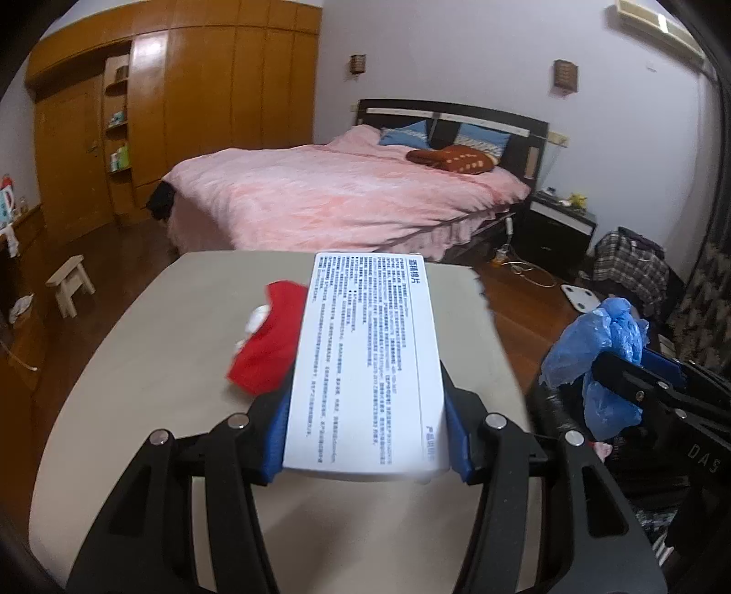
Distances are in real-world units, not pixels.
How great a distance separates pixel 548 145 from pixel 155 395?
2420mm

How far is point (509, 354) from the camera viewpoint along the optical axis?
1015mm

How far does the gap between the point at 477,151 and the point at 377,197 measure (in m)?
1.32

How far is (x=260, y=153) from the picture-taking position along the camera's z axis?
1.55m

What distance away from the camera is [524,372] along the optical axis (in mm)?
937

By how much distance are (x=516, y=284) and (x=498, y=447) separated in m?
1.63

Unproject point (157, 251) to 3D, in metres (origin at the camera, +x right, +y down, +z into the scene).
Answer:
(-1.560, -0.355, 1.635)

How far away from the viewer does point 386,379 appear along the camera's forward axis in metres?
0.10

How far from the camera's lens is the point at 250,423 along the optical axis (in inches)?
2.85

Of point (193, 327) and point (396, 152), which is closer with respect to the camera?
point (193, 327)

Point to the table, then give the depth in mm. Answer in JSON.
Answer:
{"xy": [150, 387], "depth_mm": 238}

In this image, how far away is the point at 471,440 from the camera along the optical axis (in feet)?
0.23

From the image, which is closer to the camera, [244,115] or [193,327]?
[193,327]

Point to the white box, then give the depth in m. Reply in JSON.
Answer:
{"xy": [365, 360], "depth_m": 0.101}

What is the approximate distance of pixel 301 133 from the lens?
3117mm

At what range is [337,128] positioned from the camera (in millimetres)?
2929

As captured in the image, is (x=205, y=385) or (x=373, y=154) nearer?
(x=205, y=385)

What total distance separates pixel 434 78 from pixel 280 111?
1.88m

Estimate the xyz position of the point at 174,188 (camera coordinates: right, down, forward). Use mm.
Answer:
(-1021, -587, 1144)
